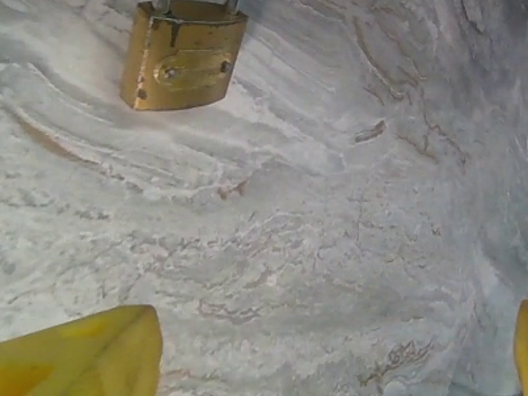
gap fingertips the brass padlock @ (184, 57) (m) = 0.074
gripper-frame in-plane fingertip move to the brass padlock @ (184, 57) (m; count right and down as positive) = -0.037, -0.035
